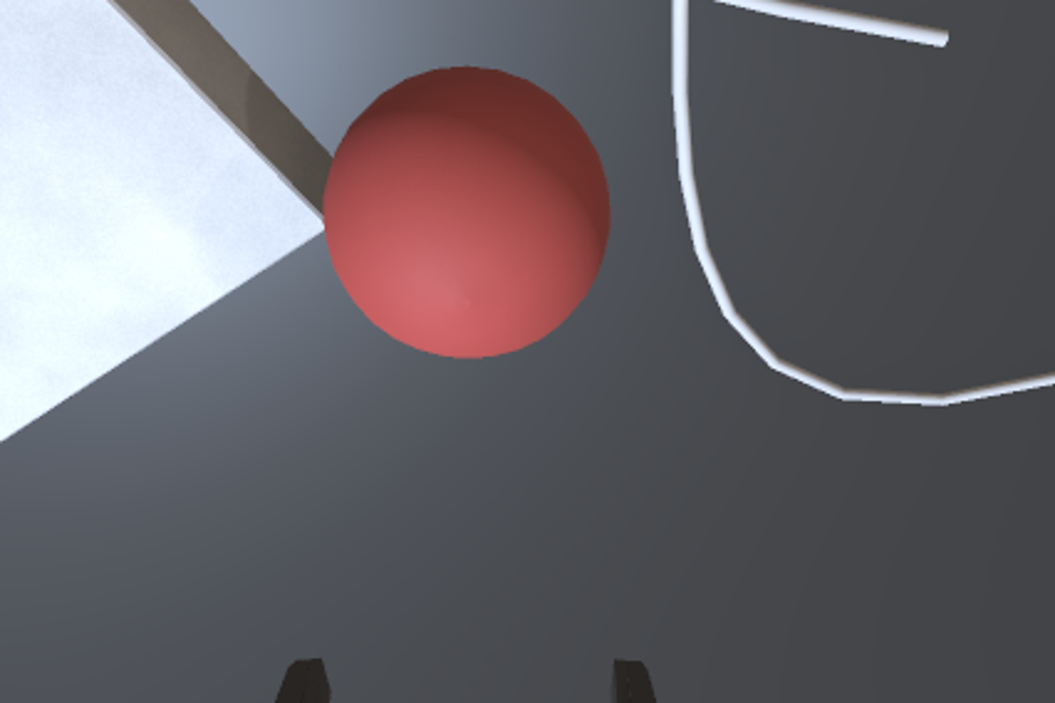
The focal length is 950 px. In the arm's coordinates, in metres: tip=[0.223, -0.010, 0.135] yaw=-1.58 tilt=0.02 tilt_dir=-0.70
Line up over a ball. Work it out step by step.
Ball: at (466, 211)
Going straight down, the gripper lands at: (484, 273)
Error right in the picture ≈ -0.003 m
Error up in the picture ≈ 0.011 m
Picture right, in the arm's axes = (cos(yaw), sin(yaw)) = (cos(-1.58), sin(-1.58)) = (-0.009, -1.000)
Picture up, in the arm's axes = (-sin(yaw), cos(yaw)) = (1.000, -0.009)
Move = error right * picture right + error up * picture up = -0.003 * (-0.009, -1.000) + 0.011 * (1.000, -0.009) = (0.011, 0.003) m
New position = tip + move = (0.223, -0.010) + (0.011, 0.003) = (0.234, -0.007) m
Distance to move = sqrt(0.011^2 + 0.003^2) = 0.011 m
Lined up already (within 0.02 m)? 0.011 < 0.02, so yes
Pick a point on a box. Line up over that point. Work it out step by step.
Box: at (1, 209)
Going straight down, the gripper lands at: (484, 273)
Error right in the picture ≈ -0.117 m
Error up in the picture ≈ -0.008 m (measured parallel to the ground, though from here the point appears above the landing spot)
Picture right, in the arm's axes = (cos(yaw), sin(yaw)) = (cos(-1.58), sin(-1.58)) = (-0.009, -1.000)
Picture up, in the arm's axes = (-sin(yaw), cos(yaw)) = (1.000, -0.009)
Move = error right * picture right + error up * picture up = -0.117 * (-0.009, -1.000) + (-0.008) * (1.000, -0.009) = (-0.007, 0.117) m
New position = tip + move = (0.223, -0.010) + (-0.007, 0.117) = (0.216, 0.107) m
Distance to move = sqrt((-0.007)^2 + 0.117^2) = 0.117 m
Lined up already (within 0.02 m)? 0.117 >= 0.02, so no
